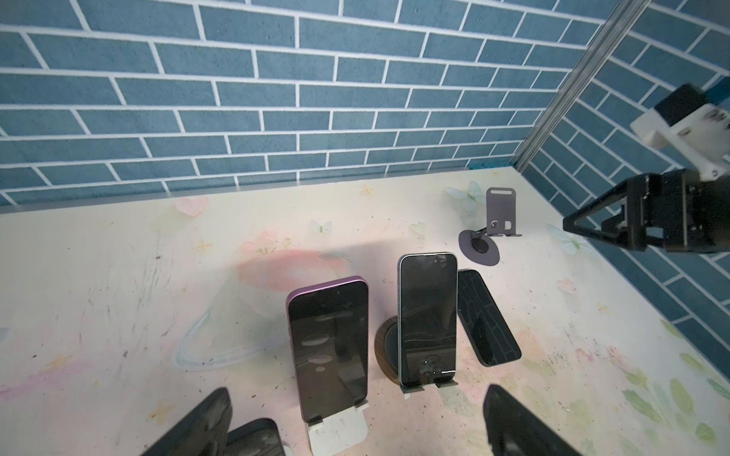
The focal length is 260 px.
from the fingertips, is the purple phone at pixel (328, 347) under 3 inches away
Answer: no
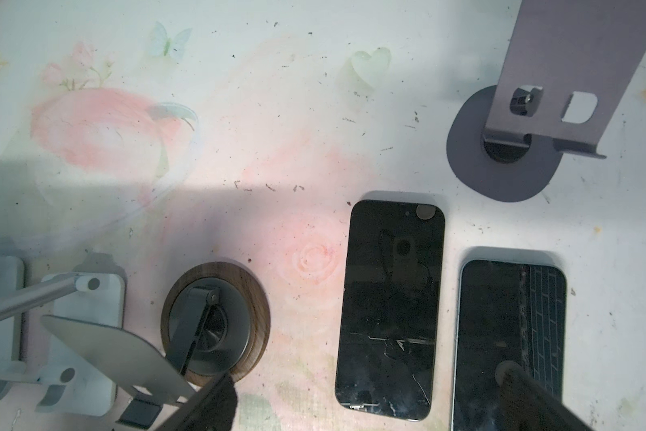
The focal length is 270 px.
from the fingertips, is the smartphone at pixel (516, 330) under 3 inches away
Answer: no
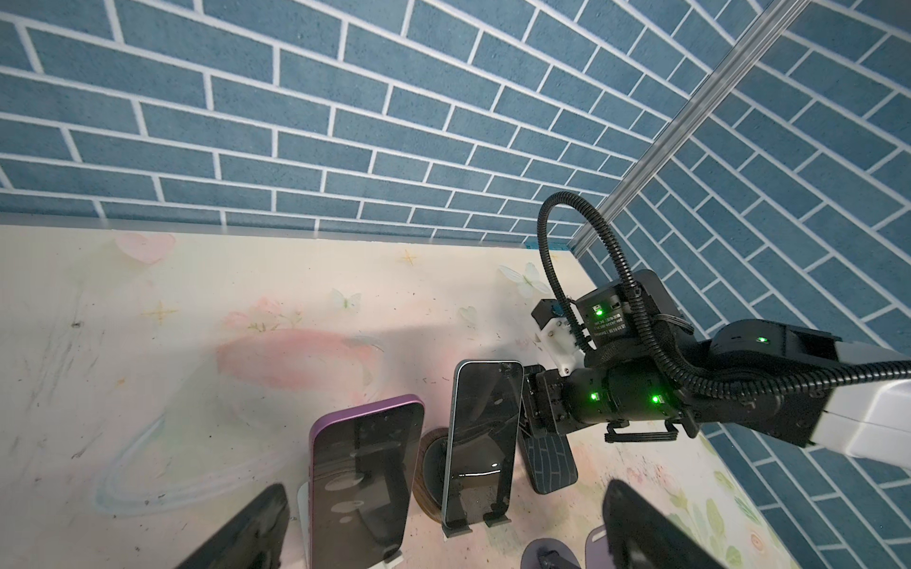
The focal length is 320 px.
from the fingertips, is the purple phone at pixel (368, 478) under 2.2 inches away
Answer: no
